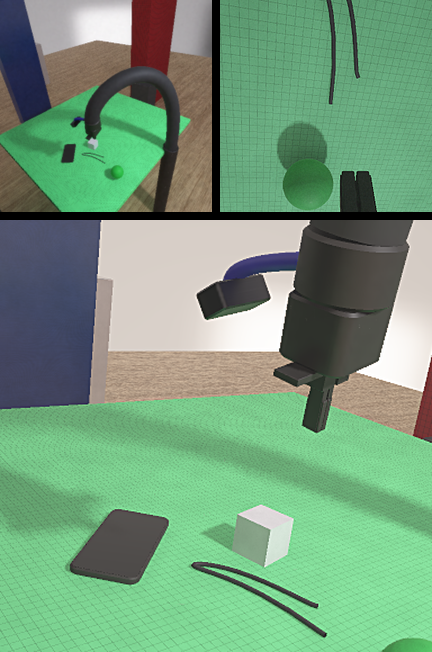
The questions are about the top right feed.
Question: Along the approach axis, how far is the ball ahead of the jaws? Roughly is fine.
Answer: The ball is 109mm ahead.

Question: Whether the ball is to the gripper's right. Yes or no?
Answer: no

